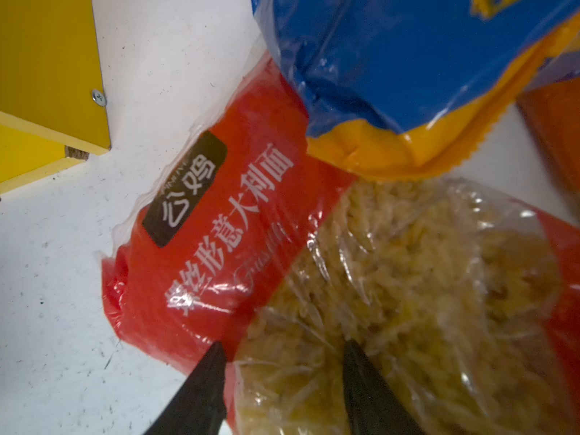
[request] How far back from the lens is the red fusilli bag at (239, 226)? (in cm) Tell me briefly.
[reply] In camera coordinates, the red fusilli bag at (239, 226) has a depth of 9.4 centimeters.
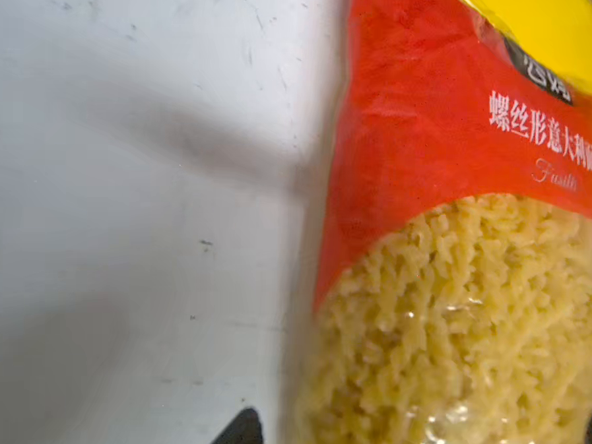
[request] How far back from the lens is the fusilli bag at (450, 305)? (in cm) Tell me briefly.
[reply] In camera coordinates, the fusilli bag at (450, 305) has a depth of 13.4 centimeters.
